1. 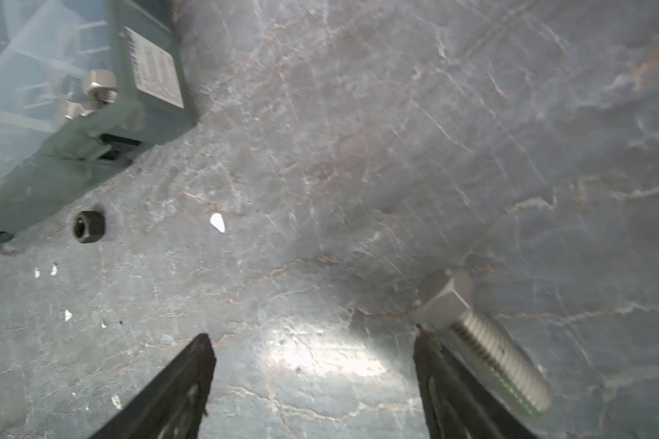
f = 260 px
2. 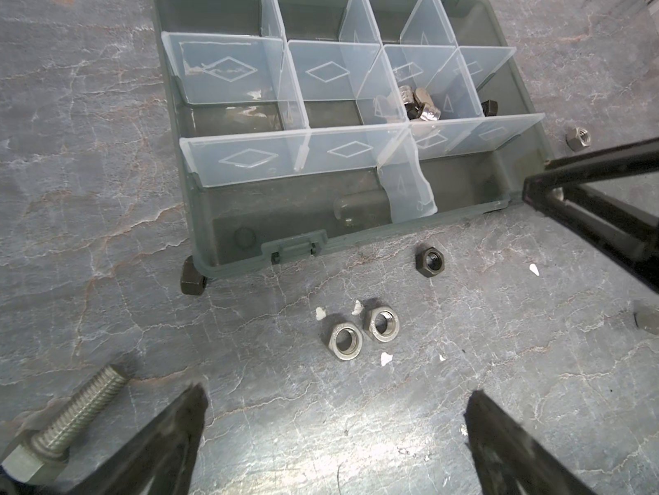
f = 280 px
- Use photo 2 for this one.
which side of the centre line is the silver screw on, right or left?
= left
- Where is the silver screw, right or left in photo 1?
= right
